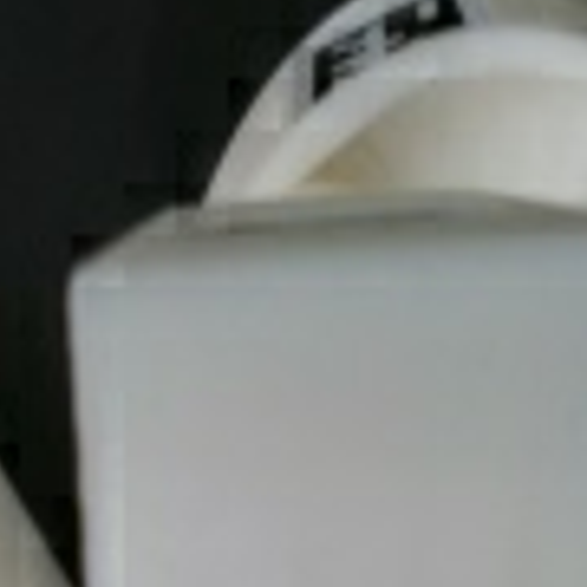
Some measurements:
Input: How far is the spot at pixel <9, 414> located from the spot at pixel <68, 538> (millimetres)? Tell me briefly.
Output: Looks like 15 mm.
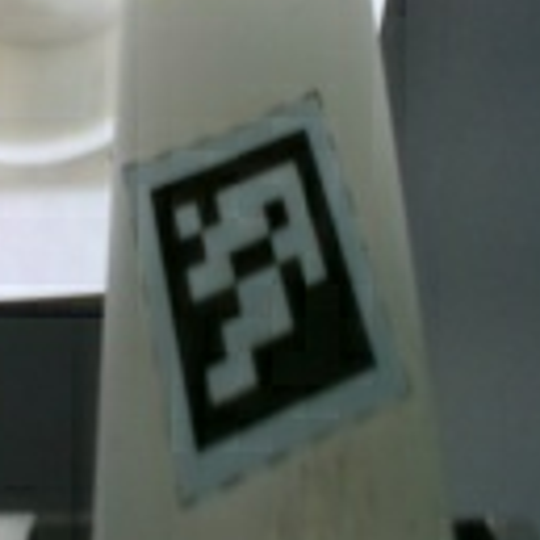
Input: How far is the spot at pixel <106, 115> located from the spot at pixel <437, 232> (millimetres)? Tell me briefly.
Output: Looks like 118 mm.
